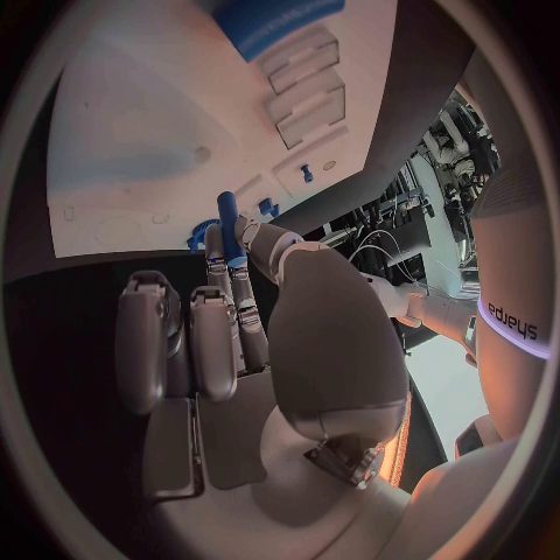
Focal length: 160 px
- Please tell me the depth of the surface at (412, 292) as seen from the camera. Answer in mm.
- The camera is 394 mm from the surface at (412, 292).
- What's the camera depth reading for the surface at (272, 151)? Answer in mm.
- 165 mm from the camera.
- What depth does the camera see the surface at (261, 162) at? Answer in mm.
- Roughly 178 mm from the viewpoint.
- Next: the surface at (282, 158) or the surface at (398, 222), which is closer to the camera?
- The surface at (282, 158) sits closer.
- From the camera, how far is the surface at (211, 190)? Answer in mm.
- Somewhere near 183 mm.
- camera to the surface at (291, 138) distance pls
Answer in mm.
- The depth is 131 mm.
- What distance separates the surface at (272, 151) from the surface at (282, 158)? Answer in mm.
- Estimated: 23 mm.
